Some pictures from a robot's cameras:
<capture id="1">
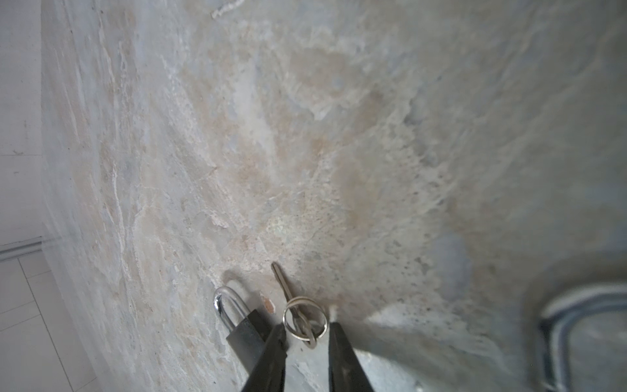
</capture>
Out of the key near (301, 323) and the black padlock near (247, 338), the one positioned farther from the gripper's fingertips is the black padlock.
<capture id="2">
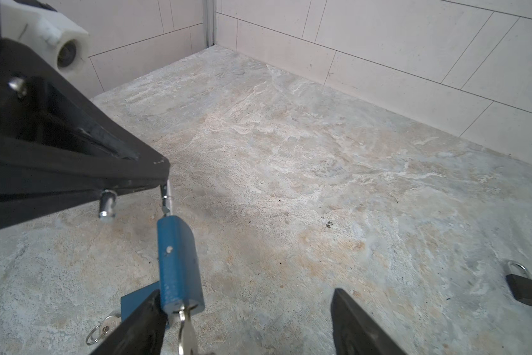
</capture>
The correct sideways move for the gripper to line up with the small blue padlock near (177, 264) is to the left.
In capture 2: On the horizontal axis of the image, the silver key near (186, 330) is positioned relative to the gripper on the left.
